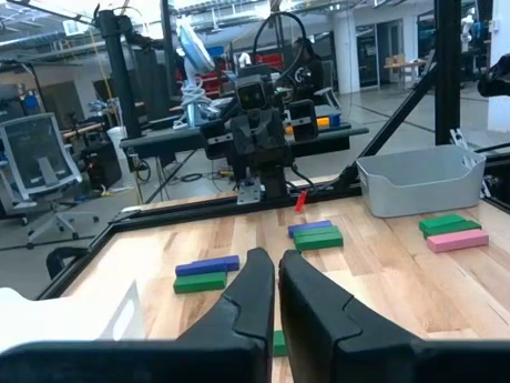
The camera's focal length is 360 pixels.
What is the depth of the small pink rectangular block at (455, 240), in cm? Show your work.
Physical span ≈ 7.9 cm
Endpoints: (428, 245), (487, 235)
Span in the image = √((487 − 428)² + (245 − 235)²) = 60 px
Depth = focal length × physical span / span in the image = 360 × 7.9 / 60 = 47.4 cm
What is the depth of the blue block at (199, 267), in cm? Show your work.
Physical span ≈ 9.6 cm
Endpoints: (175, 271), (239, 262)
Span in the image = √((239 − 175)² + (271 − 262)²) = 65 px
Depth = focal length × physical span / span in the image = 360 × 9.6 / 65 = 53.2 cm
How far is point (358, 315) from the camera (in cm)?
6.6
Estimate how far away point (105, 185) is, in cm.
483.9
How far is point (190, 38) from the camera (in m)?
1.06
